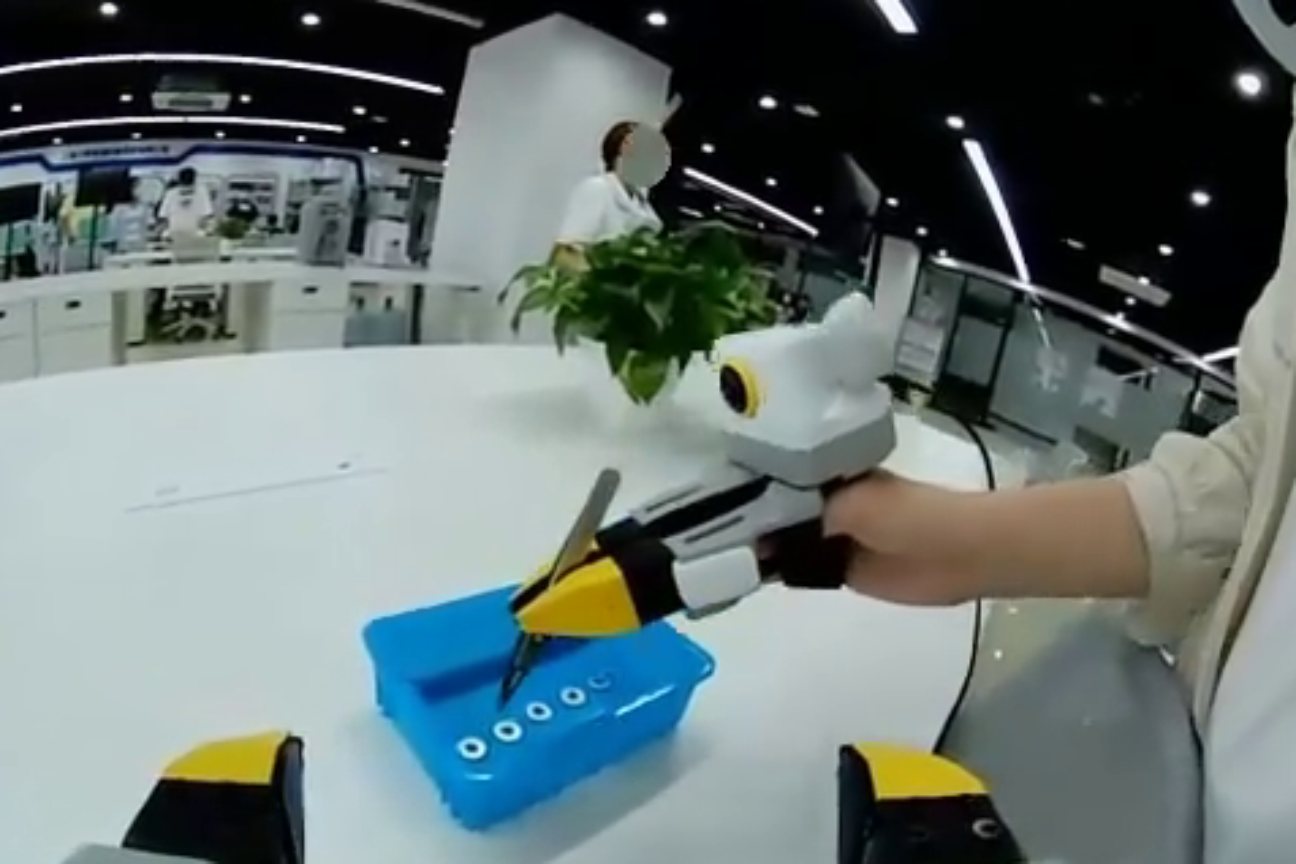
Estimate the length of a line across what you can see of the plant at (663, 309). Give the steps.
Actual span ~ 32.6 cm
Edge pixels: (557, 344), (764, 277)
Span in the image = sqrt((764 - 557)**2 + (344 - 277)**2) = 218 px
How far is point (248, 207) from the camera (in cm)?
452.4
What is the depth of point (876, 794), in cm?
7.8
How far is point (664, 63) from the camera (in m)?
2.776
